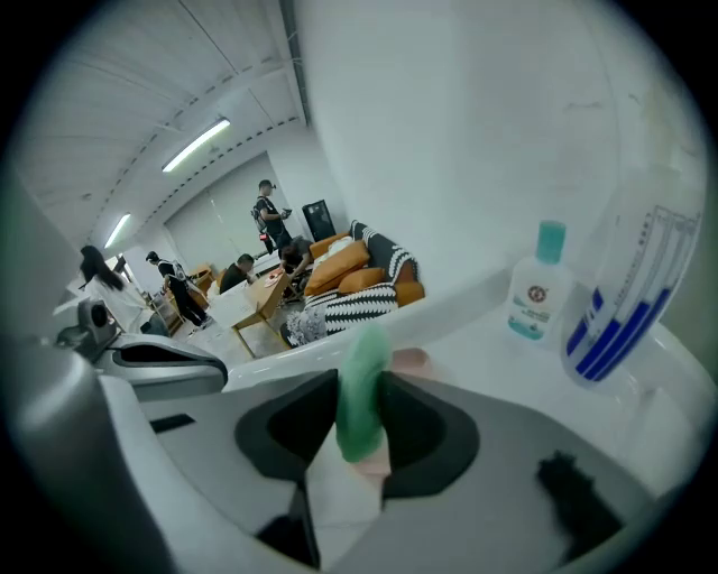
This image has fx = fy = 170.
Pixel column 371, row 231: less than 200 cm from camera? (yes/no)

Yes.

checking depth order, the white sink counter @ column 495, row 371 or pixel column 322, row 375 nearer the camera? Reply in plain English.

The nearer to the camera, of the white sink counter @ column 495, row 371 and pixel column 322, row 375, is pixel column 322, row 375.

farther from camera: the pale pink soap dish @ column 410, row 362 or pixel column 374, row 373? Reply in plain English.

Of the pale pink soap dish @ column 410, row 362 and pixel column 374, row 373, the one sitting further away is the pale pink soap dish @ column 410, row 362.

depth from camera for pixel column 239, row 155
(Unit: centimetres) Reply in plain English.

The z-distance from the camera to pixel column 239, row 155 is 250.8 cm.

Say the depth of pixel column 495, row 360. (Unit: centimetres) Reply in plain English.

The distance from the camera to pixel column 495, row 360 is 14.3 cm.

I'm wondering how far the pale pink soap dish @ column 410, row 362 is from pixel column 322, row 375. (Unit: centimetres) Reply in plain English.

Pixel column 322, row 375 and the pale pink soap dish @ column 410, row 362 are 11.4 cm apart.

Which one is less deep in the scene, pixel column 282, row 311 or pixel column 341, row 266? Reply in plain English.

Looking at pixel column 282, row 311 and pixel column 341, row 266, the camera sits closer to pixel column 341, row 266.

